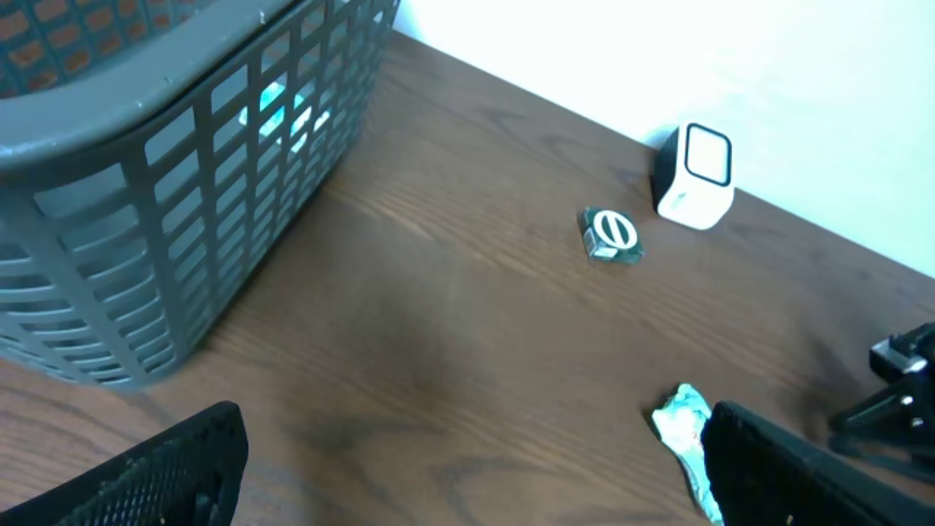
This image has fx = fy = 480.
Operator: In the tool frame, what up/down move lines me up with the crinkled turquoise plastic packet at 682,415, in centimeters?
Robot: down: 25.2
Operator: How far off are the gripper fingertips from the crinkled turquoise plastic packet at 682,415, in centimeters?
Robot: 41.5
